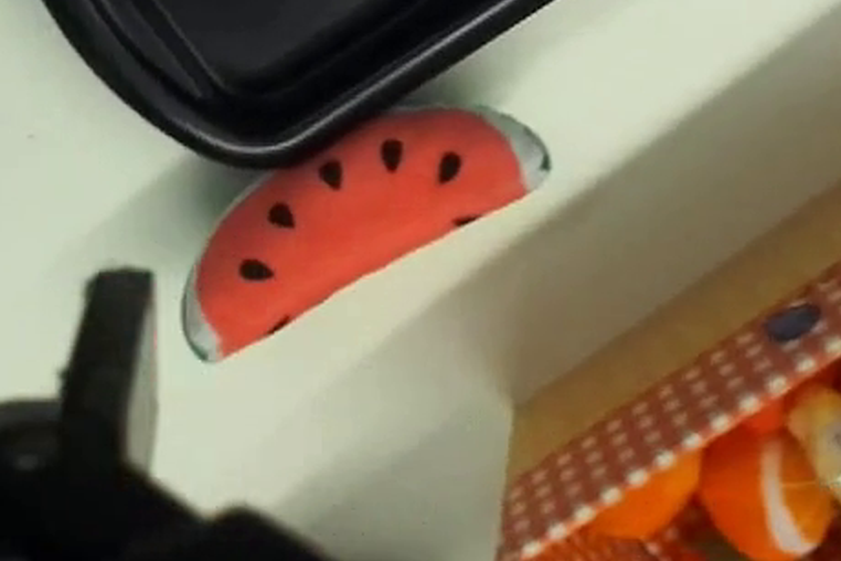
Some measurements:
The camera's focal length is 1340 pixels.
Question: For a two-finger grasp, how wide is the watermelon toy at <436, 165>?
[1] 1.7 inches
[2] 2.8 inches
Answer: [1]

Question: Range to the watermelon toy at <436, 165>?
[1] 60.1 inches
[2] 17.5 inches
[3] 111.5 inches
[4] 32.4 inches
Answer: [2]

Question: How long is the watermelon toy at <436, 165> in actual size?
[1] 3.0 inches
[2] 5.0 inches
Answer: [2]

